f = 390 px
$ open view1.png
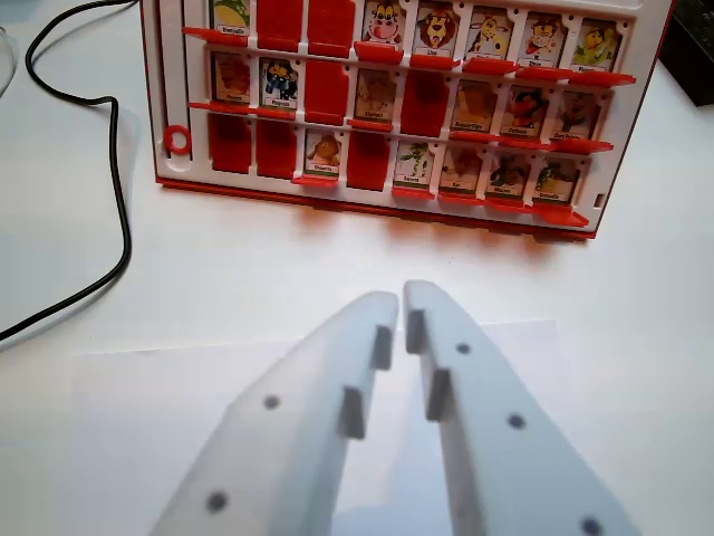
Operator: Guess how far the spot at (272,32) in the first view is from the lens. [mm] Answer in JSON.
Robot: {"estimate_mm": 235}
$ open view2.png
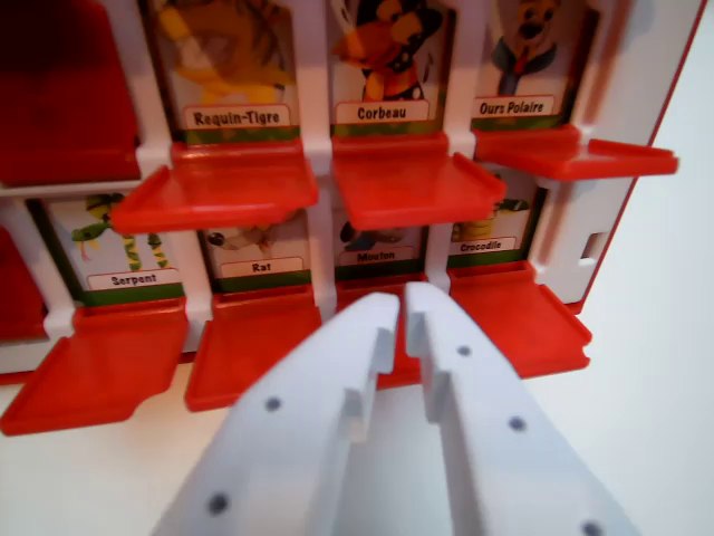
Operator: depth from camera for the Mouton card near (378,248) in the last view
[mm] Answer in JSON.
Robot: {"estimate_mm": 106}
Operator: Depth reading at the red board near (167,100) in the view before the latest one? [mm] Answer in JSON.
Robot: {"estimate_mm": 255}
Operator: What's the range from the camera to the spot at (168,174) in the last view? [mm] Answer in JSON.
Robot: {"estimate_mm": 69}
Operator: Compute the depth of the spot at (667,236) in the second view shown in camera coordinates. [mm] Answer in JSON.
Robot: {"estimate_mm": 146}
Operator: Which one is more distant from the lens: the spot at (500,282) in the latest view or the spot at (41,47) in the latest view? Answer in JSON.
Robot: {"estimate": "spot at (500,282) in the latest view"}
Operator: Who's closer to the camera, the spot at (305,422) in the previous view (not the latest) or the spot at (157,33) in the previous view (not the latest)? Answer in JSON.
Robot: {"estimate": "spot at (305,422) in the previous view (not the latest)"}
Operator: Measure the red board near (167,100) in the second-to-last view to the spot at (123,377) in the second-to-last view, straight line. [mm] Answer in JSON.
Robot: {"estimate_mm": 176}
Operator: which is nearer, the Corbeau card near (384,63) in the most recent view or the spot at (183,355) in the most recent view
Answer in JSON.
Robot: {"estimate": "Corbeau card near (384,63) in the most recent view"}
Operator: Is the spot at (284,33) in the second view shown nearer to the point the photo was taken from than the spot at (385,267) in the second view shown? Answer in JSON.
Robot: {"estimate": true}
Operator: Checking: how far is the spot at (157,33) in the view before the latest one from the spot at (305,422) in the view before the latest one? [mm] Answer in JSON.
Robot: {"estimate_mm": 270}
